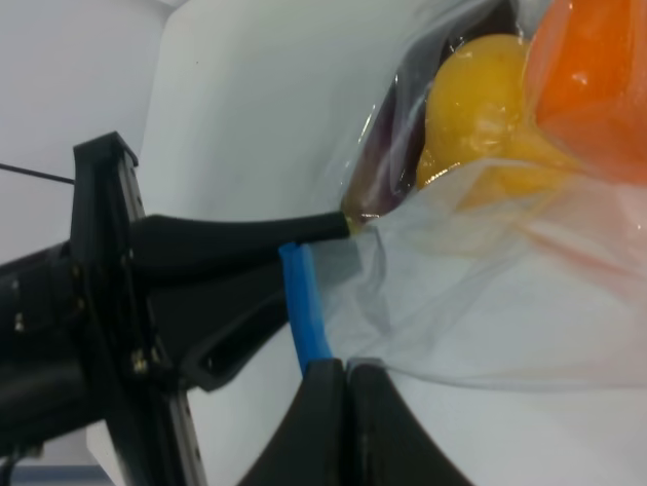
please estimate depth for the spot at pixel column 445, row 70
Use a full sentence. The depth at the spot at pixel column 445, row 70 is 28.3 cm.
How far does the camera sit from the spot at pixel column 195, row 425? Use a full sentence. Measured from the camera, the spot at pixel column 195, row 425 is 53.1 cm away.
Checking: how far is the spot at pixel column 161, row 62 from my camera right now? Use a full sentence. Seen from the camera, the spot at pixel column 161, row 62 lies at a depth of 76.0 cm.
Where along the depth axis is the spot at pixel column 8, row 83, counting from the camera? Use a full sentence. Seen from the camera, the spot at pixel column 8, row 83 lies at a depth of 66.3 cm.
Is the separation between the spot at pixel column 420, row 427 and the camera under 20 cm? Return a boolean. true
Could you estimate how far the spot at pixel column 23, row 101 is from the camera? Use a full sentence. The camera sees the spot at pixel column 23, row 101 at a depth of 67.4 cm.
